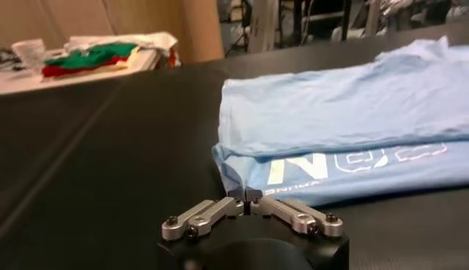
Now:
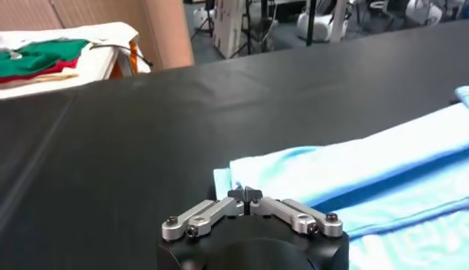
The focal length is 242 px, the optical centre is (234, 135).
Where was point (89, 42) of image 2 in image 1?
[137, 45]
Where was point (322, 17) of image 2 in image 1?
[356, 31]
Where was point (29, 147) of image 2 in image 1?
[91, 109]
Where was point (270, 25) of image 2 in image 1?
[301, 38]
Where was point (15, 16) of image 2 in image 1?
[83, 32]
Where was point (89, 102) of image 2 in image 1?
[135, 83]
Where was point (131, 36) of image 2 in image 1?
[172, 42]
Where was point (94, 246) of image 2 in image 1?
[131, 161]
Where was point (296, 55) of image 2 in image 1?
[307, 50]
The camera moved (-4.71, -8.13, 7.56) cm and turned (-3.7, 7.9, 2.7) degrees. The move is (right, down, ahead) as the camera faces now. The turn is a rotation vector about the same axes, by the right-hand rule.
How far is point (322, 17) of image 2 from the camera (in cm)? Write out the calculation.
In image 1: (356, 31)
Lens distortion: small
With the camera's turn undone = (356, 31) rotated by (3.7, -7.9, -2.7) degrees = (314, 14)
Disparity in x = 314 − 322 = -8 px, too small to triangulate
Estimated depth ≈ 253.4 cm
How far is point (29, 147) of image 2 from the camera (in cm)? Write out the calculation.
In image 1: (91, 109)
Lens distortion: small
With the camera's turn undone = (91, 109) rotated by (3.7, -7.9, -2.7) degrees = (38, 98)
Disparity in y = 98 − 147 = -49 px
Pixels from centre = 98 − 135 = -37 px
Depth = (focal length × move down − pixels from centre × move ahead) ÷ disparity = (242 × (-8.13) − (-37) × 7.56) ÷ (-49) = (-1967.46 − (-279.72)) ÷ (-49) = -1687.74 ÷ (-49) = 34.4 cm
